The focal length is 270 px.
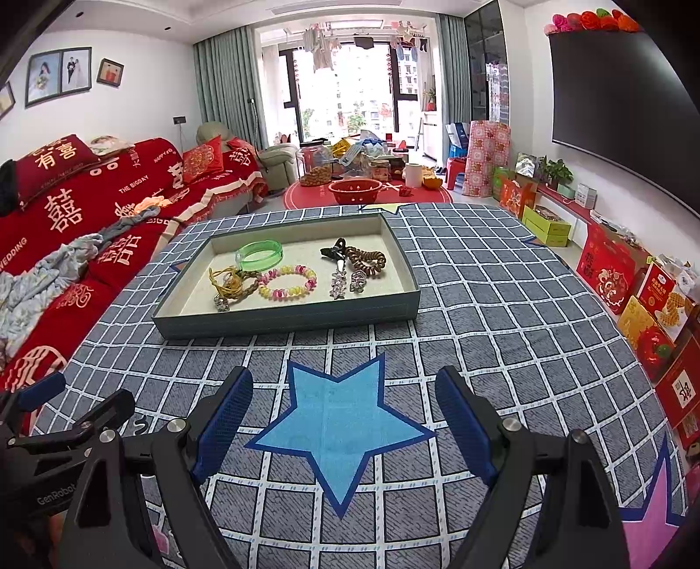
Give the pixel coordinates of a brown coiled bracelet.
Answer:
(366,261)

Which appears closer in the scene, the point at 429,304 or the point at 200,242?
the point at 429,304

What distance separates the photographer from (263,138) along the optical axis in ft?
9.386

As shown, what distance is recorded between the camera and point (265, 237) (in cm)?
41.5

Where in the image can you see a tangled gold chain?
(230,285)

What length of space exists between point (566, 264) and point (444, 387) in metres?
0.395

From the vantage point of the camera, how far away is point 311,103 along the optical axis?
368.0cm

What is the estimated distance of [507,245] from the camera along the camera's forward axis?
37.4 cm

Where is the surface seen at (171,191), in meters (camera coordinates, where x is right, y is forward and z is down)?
(-1.313, 1.647, -0.829)

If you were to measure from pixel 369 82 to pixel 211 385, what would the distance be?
4.911 metres

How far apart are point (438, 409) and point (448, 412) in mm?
108

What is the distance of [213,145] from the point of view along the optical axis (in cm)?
180.5

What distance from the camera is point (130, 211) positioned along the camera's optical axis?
4.054 ft

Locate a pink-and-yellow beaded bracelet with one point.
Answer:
[287, 282]

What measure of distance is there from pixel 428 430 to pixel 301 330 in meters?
0.152

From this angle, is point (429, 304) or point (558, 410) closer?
point (558, 410)

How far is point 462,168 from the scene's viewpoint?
7.595 feet

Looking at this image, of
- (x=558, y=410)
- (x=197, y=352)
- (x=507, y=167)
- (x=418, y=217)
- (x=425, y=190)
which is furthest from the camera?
(x=507, y=167)

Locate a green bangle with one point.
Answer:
(259, 256)

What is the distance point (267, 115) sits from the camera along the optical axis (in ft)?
9.417

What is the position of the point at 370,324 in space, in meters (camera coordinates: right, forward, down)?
(0.028, 0.263, 0.024)

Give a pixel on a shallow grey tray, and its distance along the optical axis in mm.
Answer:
[285, 317], 252 mm
